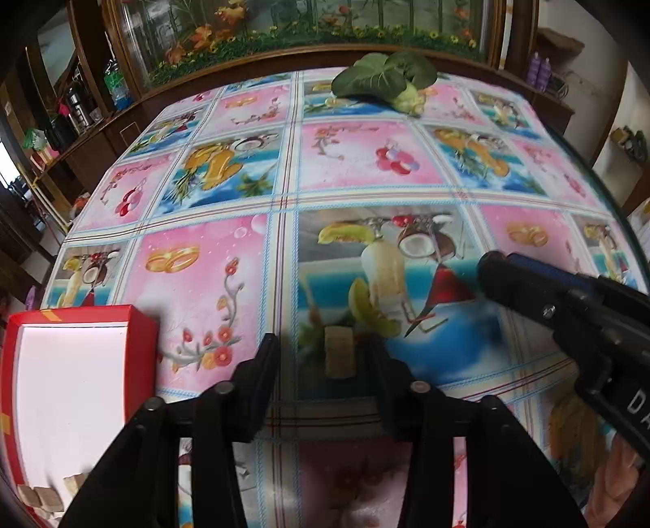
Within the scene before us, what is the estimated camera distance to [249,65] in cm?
75.8

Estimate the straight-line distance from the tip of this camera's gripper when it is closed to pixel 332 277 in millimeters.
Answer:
39

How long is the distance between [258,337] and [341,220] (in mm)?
96

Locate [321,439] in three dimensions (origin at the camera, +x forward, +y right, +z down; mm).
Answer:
(104, 0, 80)

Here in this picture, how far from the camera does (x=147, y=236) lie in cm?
18.3

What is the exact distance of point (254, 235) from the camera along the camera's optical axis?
0.560ft

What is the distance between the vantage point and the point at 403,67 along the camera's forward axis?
0.756 ft

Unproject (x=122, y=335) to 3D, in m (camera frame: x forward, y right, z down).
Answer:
(0.131, -0.140, 0.042)

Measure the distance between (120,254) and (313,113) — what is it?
274mm

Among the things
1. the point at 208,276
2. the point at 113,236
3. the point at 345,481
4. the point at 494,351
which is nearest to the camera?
the point at 345,481

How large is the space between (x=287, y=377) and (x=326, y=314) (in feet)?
0.134

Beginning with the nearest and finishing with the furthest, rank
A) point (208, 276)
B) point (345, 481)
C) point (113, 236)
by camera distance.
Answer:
point (345, 481)
point (208, 276)
point (113, 236)

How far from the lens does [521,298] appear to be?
0.237 feet

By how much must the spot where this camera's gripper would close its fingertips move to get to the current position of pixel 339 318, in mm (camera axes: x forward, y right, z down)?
(6, 10, -11)

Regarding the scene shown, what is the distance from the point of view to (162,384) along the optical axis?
12.0 cm

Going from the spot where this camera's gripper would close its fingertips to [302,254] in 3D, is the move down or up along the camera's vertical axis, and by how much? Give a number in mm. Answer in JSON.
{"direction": "up", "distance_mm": 48}

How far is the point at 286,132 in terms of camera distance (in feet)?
0.811

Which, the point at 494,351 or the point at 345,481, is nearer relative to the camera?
the point at 345,481

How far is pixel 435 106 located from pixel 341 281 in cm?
32.6

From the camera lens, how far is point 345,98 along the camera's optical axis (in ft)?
0.968

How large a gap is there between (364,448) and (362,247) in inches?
4.64

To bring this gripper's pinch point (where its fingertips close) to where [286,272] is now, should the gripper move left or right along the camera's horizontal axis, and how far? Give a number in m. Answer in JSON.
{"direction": "left", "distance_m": 0.022}

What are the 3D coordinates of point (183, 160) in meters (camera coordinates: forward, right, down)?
(0.244, -0.165, -0.137)

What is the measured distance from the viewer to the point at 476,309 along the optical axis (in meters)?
0.131

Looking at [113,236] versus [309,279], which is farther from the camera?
[113,236]

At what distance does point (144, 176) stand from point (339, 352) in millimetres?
306

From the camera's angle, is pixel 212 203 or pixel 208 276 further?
pixel 212 203
